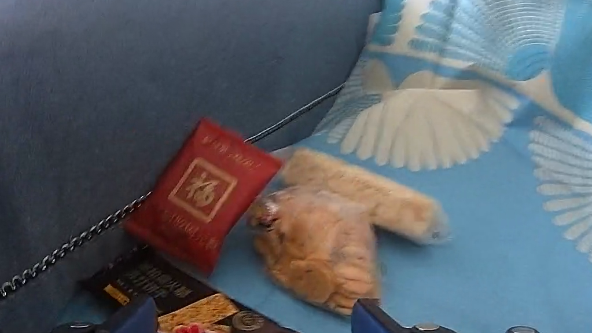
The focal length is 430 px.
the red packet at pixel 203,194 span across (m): 0.052
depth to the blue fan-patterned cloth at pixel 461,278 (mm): 256
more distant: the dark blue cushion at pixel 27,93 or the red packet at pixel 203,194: red packet
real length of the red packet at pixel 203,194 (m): 0.081
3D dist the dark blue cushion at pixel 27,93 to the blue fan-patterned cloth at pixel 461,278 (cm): 26.8
